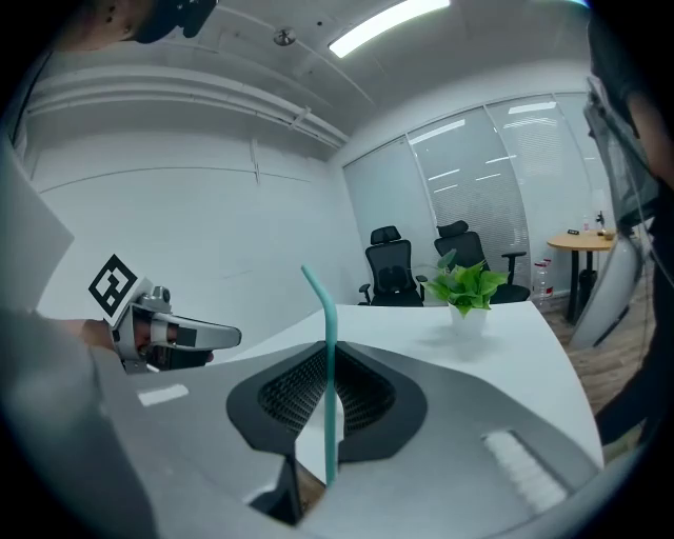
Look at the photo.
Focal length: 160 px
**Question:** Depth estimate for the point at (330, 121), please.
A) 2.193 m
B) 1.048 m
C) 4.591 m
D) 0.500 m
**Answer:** A) 2.193 m

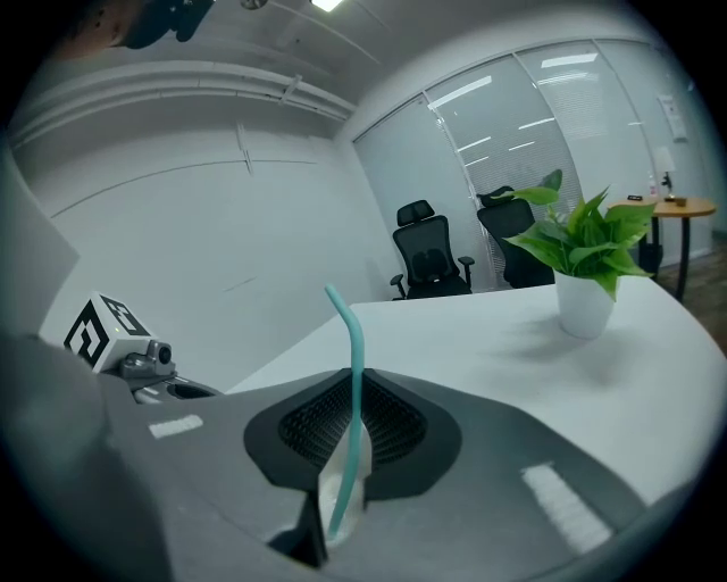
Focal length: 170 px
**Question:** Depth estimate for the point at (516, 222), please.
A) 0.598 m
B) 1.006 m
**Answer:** B) 1.006 m

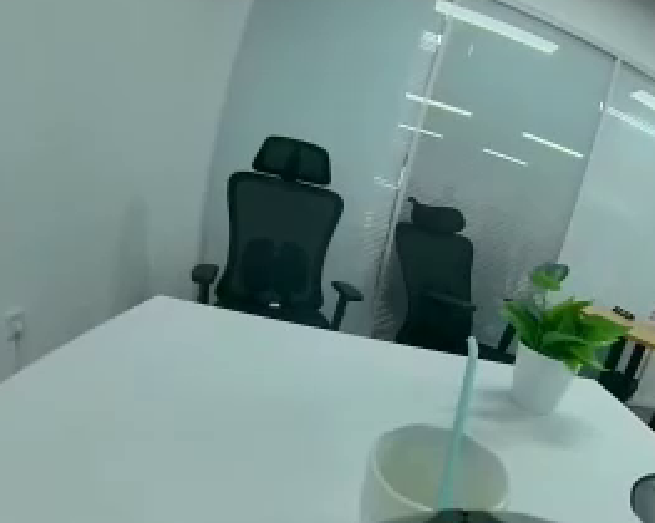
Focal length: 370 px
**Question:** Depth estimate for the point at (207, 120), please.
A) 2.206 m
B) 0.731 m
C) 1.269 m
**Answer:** A) 2.206 m

